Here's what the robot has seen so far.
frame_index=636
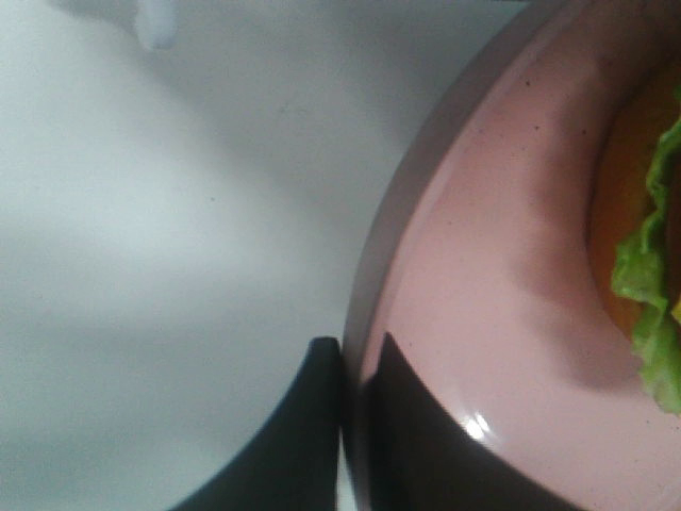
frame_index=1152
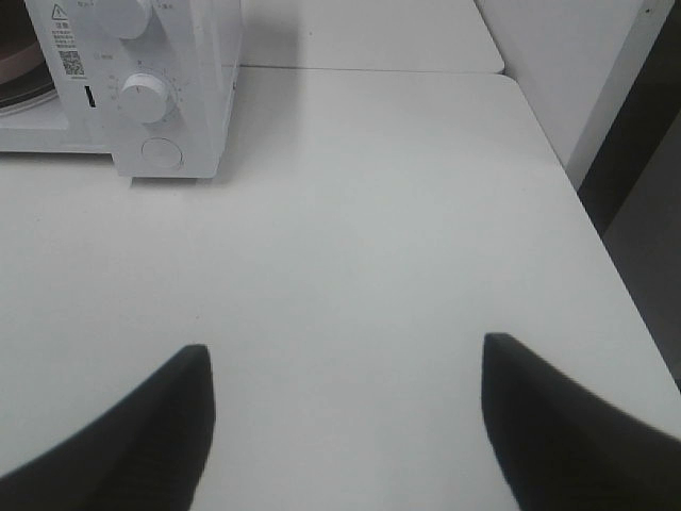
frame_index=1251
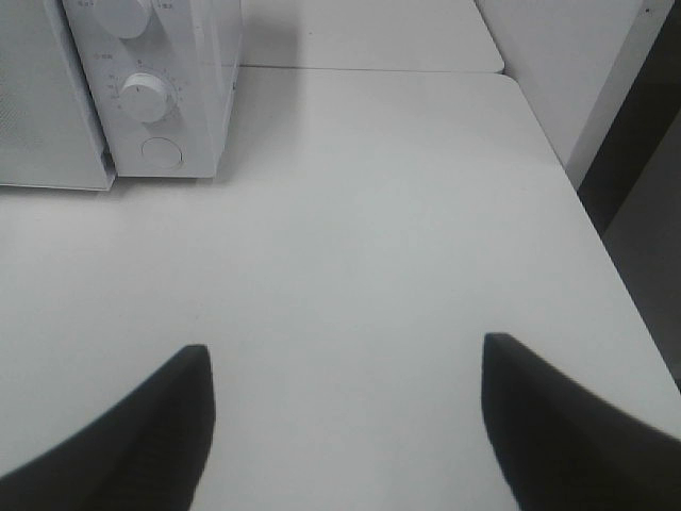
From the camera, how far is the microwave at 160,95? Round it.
The microwave at 160,95 sits about 43 centimeters away.

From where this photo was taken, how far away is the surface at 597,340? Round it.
I'd say 42 centimeters.

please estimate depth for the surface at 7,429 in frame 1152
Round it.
Maybe 36 centimeters.

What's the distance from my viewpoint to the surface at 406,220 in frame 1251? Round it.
Roughly 50 centimeters.

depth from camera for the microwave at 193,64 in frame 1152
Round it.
It's about 43 centimeters away.

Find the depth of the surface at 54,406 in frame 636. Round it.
Around 19 centimeters.

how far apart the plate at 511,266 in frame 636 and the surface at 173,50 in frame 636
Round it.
Approximately 13 centimeters.

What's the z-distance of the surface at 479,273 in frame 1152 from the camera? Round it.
Maybe 46 centimeters.

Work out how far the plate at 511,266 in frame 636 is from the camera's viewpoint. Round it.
About 13 centimeters.

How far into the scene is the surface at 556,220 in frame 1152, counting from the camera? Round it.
52 centimeters or so.

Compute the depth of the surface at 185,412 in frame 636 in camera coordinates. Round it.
The camera is 22 centimeters from the surface at 185,412 in frame 636.

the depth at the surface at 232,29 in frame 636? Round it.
It's about 19 centimeters away.

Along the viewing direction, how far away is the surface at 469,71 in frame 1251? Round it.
The depth is 70 centimeters.

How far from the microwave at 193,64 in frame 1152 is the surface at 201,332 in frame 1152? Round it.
About 21 centimeters.

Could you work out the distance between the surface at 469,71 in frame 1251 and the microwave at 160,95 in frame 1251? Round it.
That's roughly 43 centimeters.

